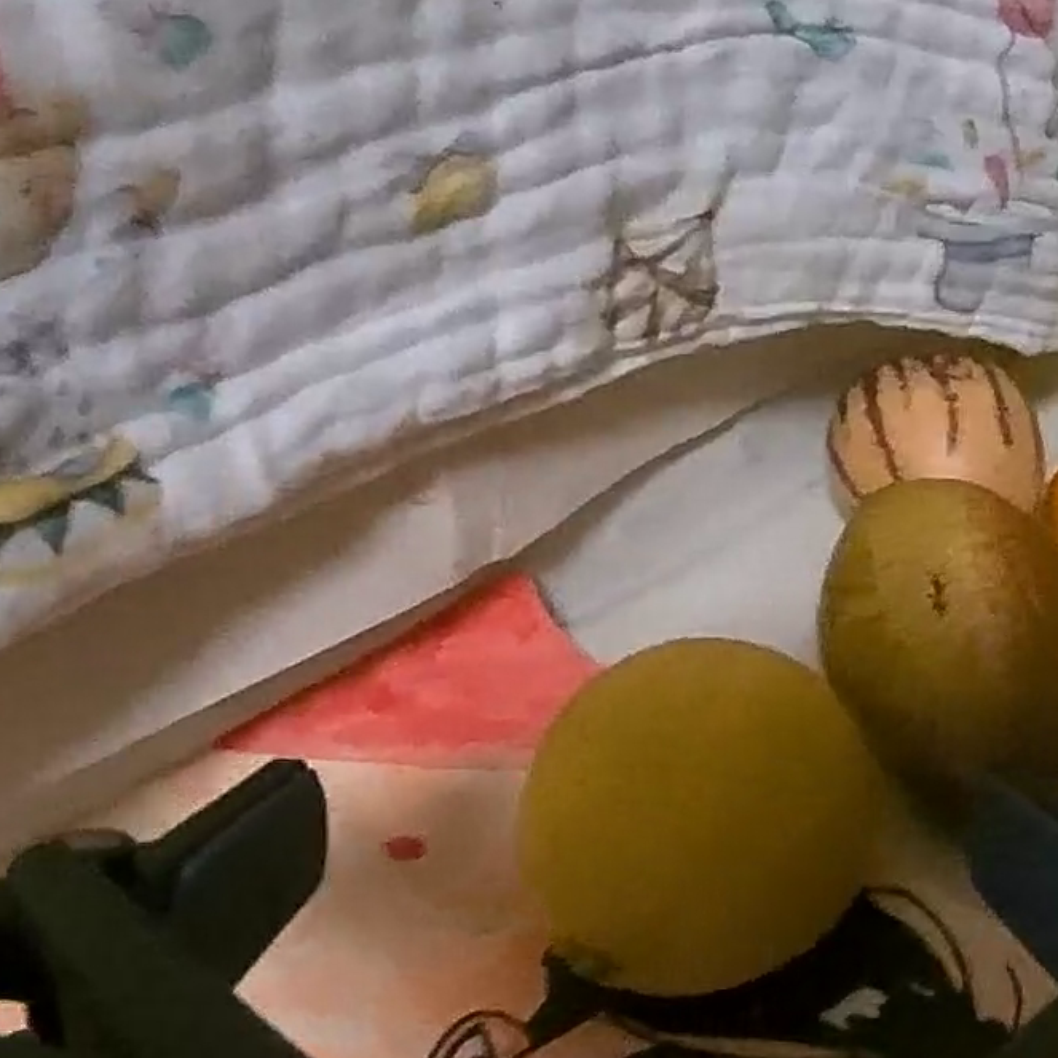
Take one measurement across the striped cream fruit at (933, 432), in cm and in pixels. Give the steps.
Actual size ≈ 5.1 cm
Edge pixels: (828, 431), (1041, 435)
Apparent size = √((1041 − 828)² + (435 − 431)²) = 213 px
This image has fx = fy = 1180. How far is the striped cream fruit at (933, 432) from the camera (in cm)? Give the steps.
Distance = focal length × actual size / apparent size = 1180 × 5.1 / 213 = 28.3 cm
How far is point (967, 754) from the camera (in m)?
0.197
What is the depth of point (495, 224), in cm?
19.9
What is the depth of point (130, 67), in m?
0.146
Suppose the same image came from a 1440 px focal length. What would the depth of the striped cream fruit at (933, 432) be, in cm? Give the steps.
Distance = focal length × actual size / apparent size = 1440 × 5.1 / 213 = 34.5 cm
